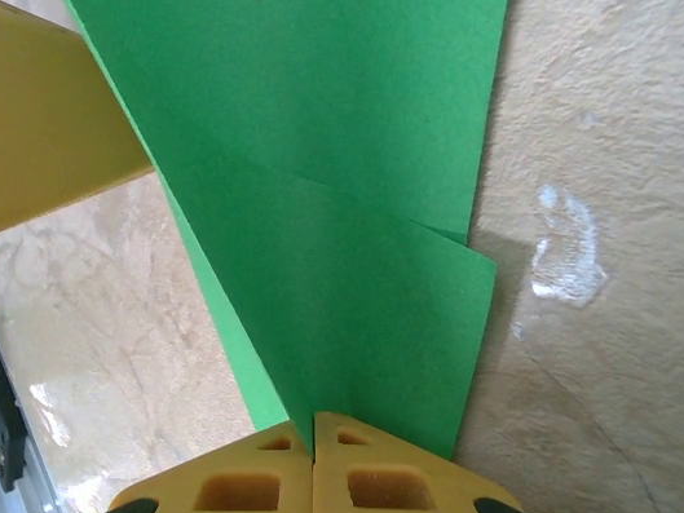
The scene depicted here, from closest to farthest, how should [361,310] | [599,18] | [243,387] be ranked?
[599,18] < [361,310] < [243,387]

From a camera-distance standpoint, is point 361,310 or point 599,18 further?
point 361,310

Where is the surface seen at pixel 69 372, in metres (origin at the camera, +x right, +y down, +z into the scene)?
(-0.122, 0.052, 0.221)

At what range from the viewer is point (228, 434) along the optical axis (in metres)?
0.13

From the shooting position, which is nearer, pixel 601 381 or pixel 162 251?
pixel 601 381

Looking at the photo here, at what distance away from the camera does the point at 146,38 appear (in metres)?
0.07

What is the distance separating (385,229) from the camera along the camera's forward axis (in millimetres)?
78

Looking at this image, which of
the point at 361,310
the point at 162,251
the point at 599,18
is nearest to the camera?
the point at 599,18

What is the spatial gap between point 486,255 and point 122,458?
0.17m

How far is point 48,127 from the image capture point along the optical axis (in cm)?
6.6

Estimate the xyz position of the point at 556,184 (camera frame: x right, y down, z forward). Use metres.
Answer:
(0.027, -0.009, 0.065)

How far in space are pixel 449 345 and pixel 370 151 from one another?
3.1 cm

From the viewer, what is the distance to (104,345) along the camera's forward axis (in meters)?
0.19

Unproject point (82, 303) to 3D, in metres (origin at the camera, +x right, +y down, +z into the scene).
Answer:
(-0.104, 0.019, 0.197)

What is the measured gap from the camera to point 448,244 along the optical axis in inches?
2.90

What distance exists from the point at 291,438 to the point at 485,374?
32 millimetres

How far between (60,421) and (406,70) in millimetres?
252

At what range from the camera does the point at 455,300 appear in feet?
0.24

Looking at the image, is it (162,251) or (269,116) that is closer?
(269,116)

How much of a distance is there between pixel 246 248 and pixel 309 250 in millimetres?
10

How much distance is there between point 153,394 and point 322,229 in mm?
109

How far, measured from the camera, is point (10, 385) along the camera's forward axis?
1.051 ft

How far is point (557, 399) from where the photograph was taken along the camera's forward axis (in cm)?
6.8
